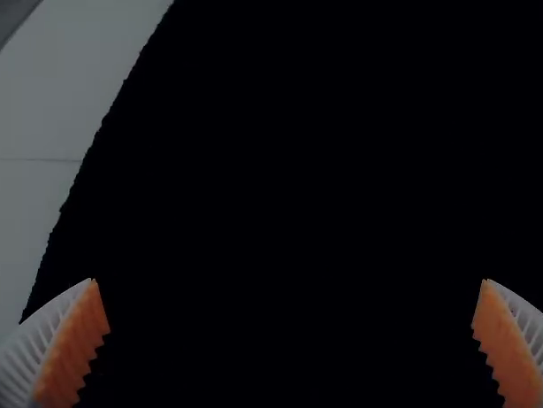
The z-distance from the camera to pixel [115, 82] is 0.362 metres.
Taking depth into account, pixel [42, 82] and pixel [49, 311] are 0.339 metres apart.
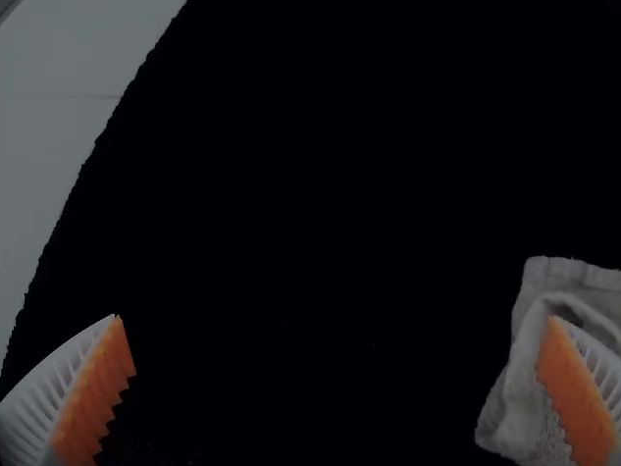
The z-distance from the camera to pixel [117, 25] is 0.361 metres.
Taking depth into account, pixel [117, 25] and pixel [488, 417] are 0.362 metres apart.
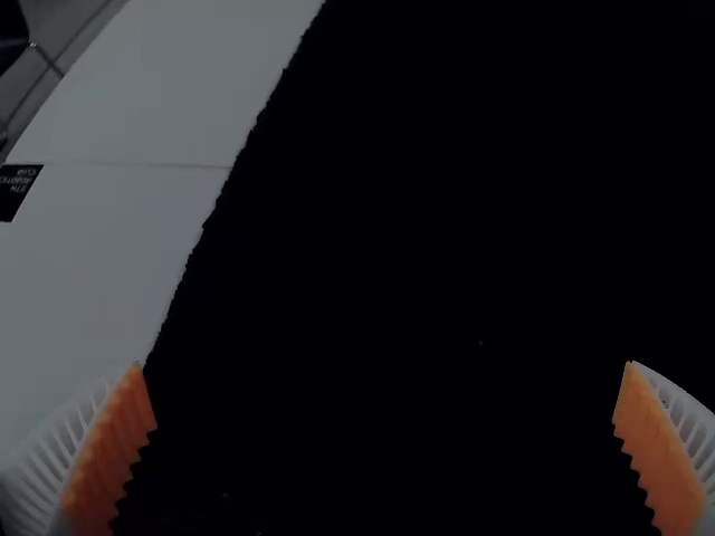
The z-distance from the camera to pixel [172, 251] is 0.290 metres.
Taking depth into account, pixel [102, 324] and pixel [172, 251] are 0.052 metres apart.
